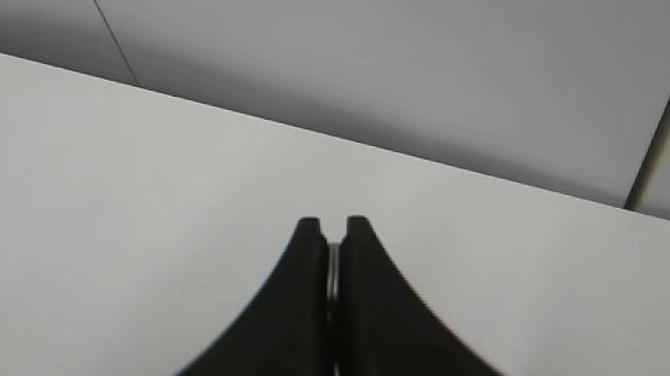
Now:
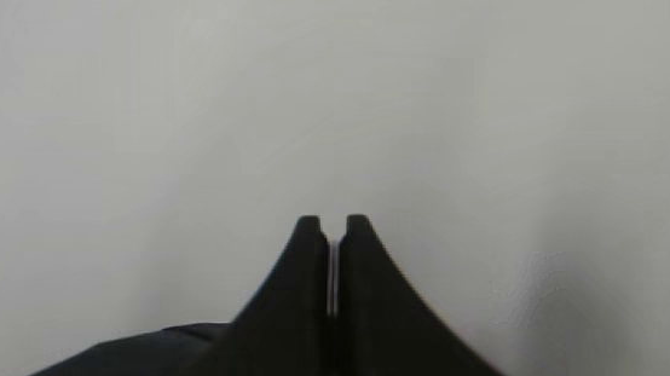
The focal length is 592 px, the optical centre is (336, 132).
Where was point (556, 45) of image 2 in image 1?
[512, 306]
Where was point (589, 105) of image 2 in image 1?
[536, 363]
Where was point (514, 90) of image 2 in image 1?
[477, 337]
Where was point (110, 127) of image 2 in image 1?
[101, 298]
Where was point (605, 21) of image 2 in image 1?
[549, 294]
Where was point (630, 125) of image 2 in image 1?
out of view
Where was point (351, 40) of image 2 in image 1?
hidden
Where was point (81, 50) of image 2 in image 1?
[88, 219]
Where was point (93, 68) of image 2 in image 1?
[96, 238]
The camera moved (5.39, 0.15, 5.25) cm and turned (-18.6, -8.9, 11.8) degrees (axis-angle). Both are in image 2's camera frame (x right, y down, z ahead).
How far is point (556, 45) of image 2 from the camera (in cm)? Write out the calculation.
Match in image 1: (512, 306)
Lens distortion: small
With the camera's turn undone = (512, 306) rotated by (18.6, 8.9, -11.8) degrees = (624, 64)
Disparity in x = 624 - 556 = 68 px
Pixels from centre = 624 - 336 = 288 px
Depth = (focal length · move right - pixels from centre · move ahead) / disparity = (592 · 5.39 - 288 · 5.25) / 68 = (3190.88 - 1512) / 68 = 1678.88 / 68 = 24.7 cm
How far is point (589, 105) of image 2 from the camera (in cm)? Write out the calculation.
Match in image 1: (536, 363)
Lens distortion: small
With the camera's turn undone = (536, 363) rotated by (18.6, 8.9, -11.8) degrees = (654, 115)
Disparity in x = 654 - 589 = 65 px
Pixels from centre = 654 - 336 = 318 px
Depth = (focal length · move right - pixels from centre · move ahead) / disparity = (592 · 5.39 - 318 · 5.25) / 65 = (3190.88 - 1669.5) / 65 = 1521.38 / 65 = 23.4 cm
